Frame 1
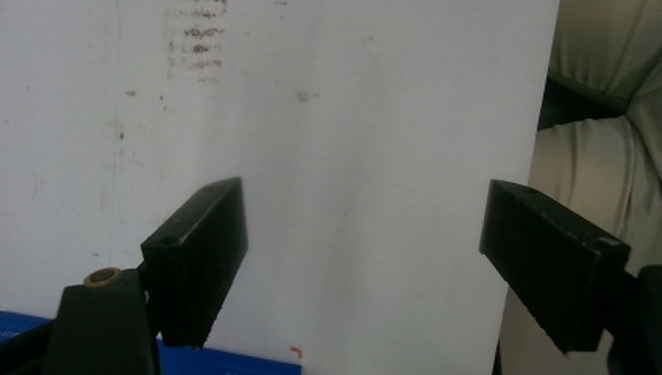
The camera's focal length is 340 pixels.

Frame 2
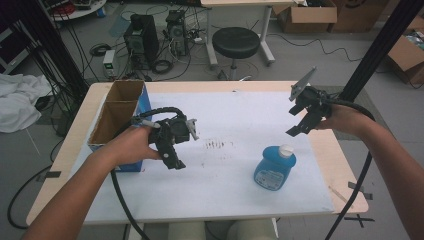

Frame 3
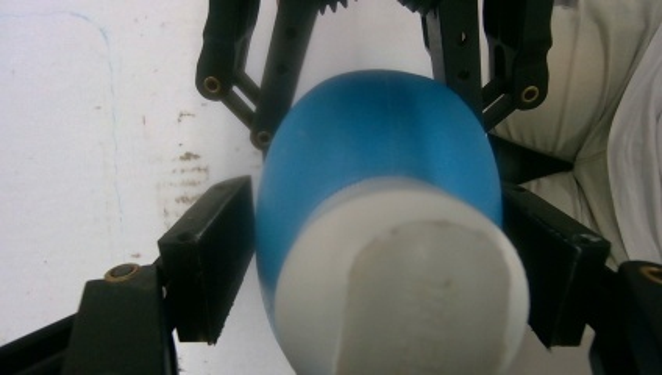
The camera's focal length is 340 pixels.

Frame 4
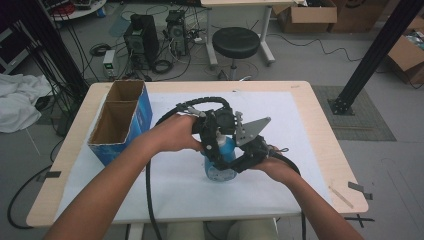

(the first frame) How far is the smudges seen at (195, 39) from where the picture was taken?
about 23.7 cm
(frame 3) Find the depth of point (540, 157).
about 47.7 cm
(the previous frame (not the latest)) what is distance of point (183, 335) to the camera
about 7.6 cm
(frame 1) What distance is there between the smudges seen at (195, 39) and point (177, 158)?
about 8.5 cm
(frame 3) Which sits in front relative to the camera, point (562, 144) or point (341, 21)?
point (341, 21)
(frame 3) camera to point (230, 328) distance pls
about 28.3 cm
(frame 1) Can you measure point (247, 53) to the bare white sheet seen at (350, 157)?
about 10.2 cm
